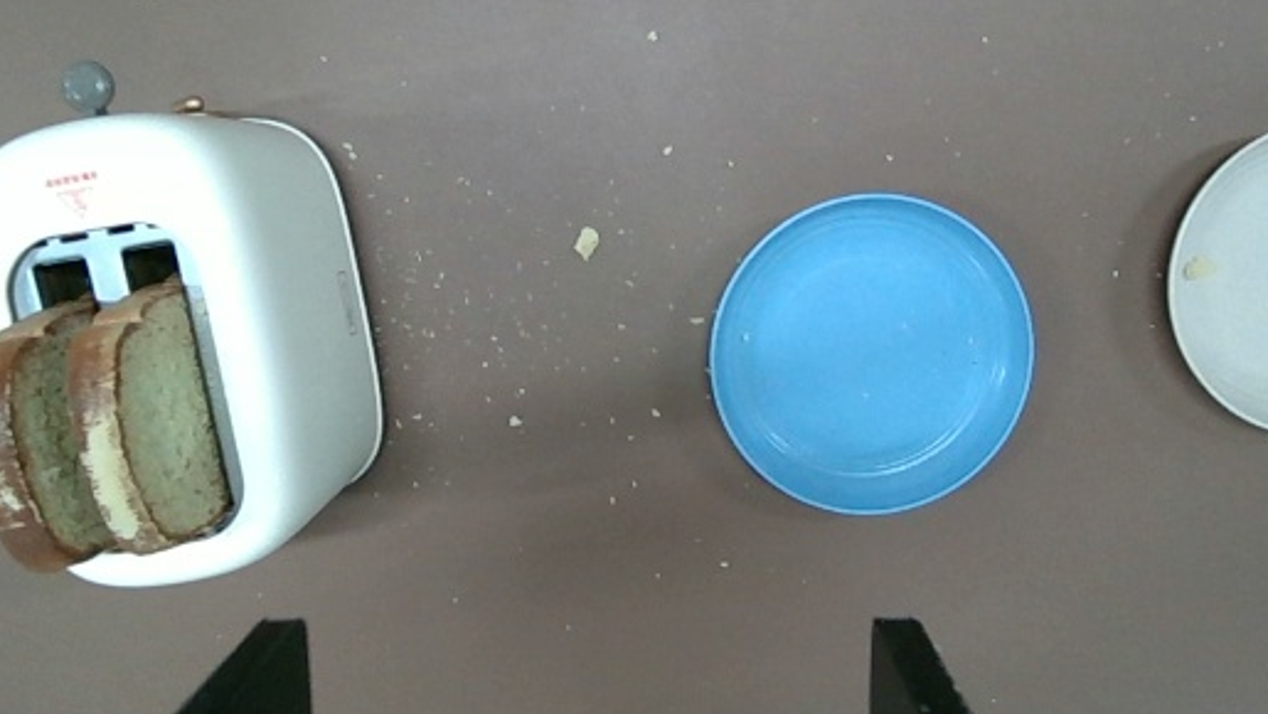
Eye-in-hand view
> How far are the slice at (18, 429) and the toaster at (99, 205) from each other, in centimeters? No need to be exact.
Approx. 11 centimeters.
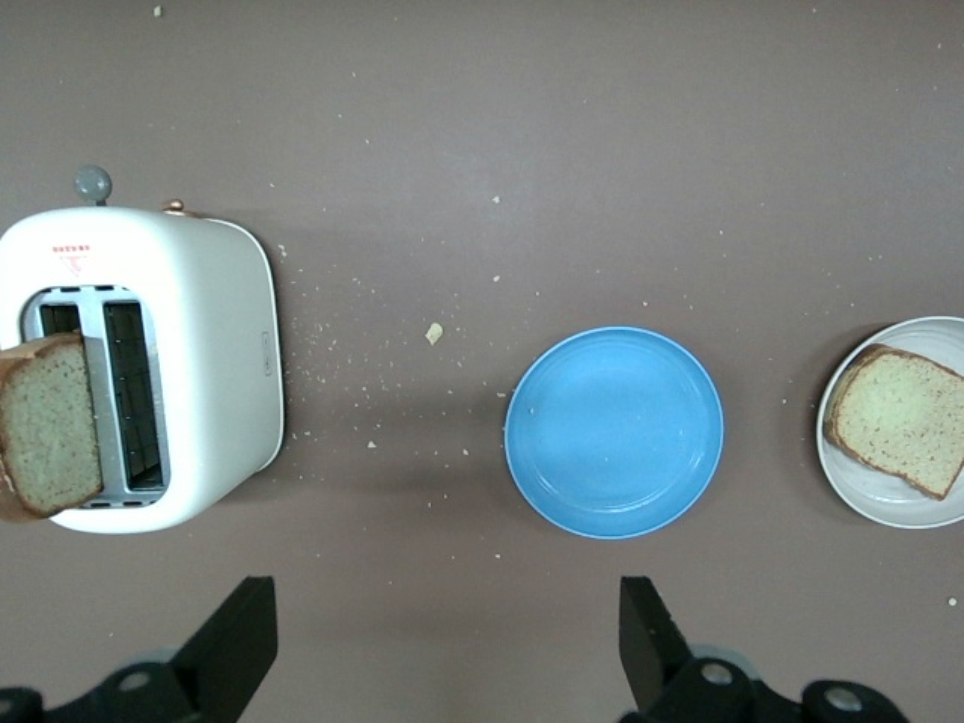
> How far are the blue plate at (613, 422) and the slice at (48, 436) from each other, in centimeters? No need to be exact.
Approx. 43 centimeters.
